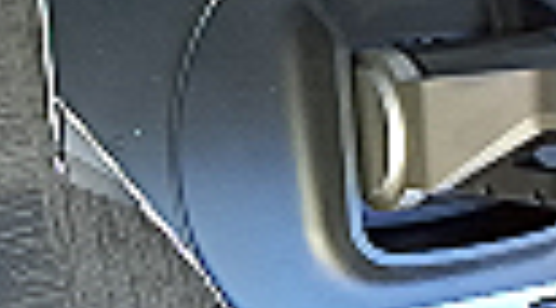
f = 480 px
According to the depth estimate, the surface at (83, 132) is 0.36 m from the camera.
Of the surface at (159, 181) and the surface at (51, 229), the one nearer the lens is the surface at (159, 181).
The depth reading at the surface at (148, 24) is 0.38 m.
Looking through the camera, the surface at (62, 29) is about 0.36 m away.
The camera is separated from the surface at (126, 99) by 0.37 m.
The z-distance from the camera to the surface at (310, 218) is 0.40 m.
